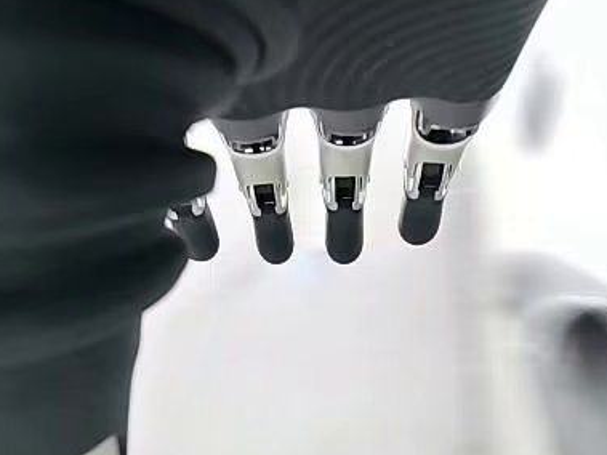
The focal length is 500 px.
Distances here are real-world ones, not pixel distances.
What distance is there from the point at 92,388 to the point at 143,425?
0.824m

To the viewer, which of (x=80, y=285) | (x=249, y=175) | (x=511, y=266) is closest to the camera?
(x=80, y=285)

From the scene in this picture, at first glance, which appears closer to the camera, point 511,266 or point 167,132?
point 167,132

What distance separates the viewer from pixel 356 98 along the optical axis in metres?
0.096

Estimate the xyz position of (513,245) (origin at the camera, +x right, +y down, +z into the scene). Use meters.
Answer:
(0.178, 0.016, 0.425)

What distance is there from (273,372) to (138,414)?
0.235m

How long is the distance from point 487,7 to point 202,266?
730 mm

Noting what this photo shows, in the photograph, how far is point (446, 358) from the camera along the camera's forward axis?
72.7cm

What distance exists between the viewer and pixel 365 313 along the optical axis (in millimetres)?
746

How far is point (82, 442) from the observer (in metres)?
0.063

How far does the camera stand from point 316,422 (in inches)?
29.80

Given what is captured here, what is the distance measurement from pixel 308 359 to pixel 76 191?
73.5 centimetres

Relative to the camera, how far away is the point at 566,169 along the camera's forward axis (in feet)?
1.012

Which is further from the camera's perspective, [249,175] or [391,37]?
[249,175]

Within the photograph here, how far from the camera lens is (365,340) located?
0.747 meters

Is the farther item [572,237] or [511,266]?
[511,266]

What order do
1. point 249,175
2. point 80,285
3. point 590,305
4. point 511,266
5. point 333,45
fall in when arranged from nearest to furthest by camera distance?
point 80,285
point 333,45
point 249,175
point 590,305
point 511,266

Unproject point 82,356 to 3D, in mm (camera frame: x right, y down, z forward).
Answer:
(-27, 16, 61)

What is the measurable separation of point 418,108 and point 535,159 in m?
0.276

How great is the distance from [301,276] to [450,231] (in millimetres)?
227

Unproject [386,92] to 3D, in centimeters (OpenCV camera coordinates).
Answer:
(1.5, -2.4, 9.5)

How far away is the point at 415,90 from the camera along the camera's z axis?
0.313ft

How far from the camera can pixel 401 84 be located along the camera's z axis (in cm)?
9.3
